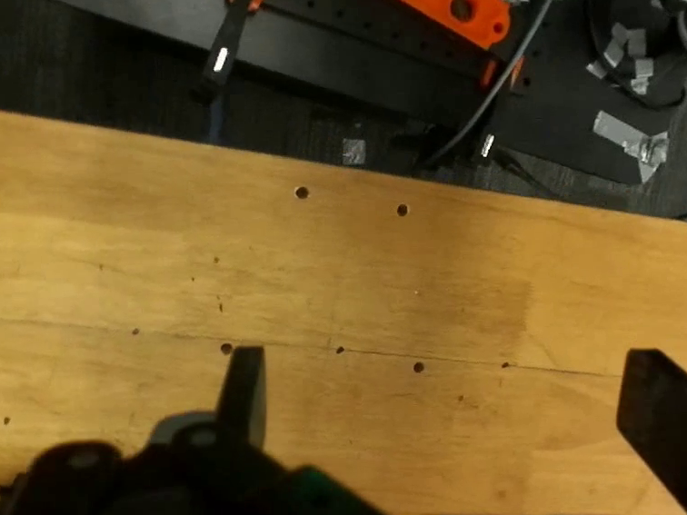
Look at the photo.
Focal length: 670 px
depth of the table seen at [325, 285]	0.521 m
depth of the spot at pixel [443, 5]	0.565 m
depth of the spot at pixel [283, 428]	0.535 m
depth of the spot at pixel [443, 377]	0.558 m
